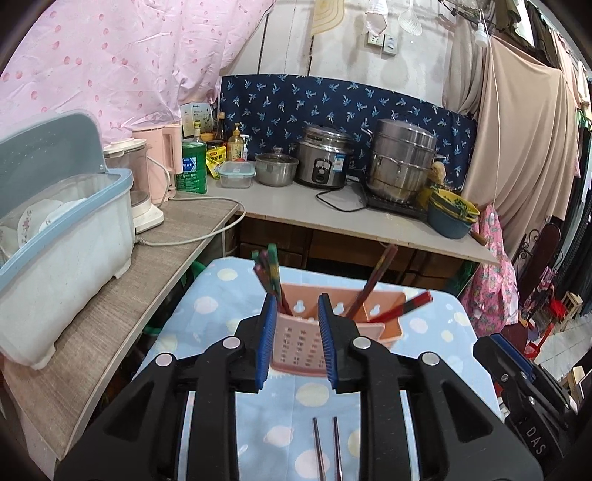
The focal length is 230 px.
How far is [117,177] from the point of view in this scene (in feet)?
1.053

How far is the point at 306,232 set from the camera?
841 mm

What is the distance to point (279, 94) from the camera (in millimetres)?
1014

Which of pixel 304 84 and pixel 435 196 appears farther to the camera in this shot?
pixel 304 84

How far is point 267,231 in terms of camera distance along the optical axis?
86.8cm

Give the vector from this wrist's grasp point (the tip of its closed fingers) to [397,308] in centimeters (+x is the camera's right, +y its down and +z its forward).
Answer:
(12.0, 4.6, 11.1)

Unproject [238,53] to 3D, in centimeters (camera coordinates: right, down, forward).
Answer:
(-33.7, -108.3, 96.4)

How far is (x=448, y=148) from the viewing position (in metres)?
0.959

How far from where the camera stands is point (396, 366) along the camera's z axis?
0.216 feet

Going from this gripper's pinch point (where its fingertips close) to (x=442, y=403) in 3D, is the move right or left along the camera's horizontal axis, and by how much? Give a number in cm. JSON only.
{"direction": "right", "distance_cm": 4.3}

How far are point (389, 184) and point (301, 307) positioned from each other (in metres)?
0.702

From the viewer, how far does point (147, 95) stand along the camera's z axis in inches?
21.11

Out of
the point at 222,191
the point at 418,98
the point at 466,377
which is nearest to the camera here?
the point at 466,377

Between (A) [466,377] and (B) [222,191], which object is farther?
(B) [222,191]

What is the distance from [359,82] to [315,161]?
2.019ft

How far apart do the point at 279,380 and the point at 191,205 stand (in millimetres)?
550

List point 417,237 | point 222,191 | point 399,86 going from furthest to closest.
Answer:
point 399,86 > point 222,191 > point 417,237

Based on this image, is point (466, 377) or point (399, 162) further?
point (399, 162)

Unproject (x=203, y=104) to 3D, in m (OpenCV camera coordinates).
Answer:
(-0.488, -0.706, 0.967)

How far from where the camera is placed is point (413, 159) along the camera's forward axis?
2.471 ft

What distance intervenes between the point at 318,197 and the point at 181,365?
0.840 metres

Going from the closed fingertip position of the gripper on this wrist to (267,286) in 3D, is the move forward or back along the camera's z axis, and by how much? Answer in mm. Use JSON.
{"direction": "forward", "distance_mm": 95}

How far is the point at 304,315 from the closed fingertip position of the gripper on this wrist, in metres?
0.216

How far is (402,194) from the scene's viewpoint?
0.841m

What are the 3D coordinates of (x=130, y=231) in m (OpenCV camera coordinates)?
(-0.306, -0.016, 0.337)

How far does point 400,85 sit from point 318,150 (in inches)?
28.32

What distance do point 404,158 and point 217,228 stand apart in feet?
2.312
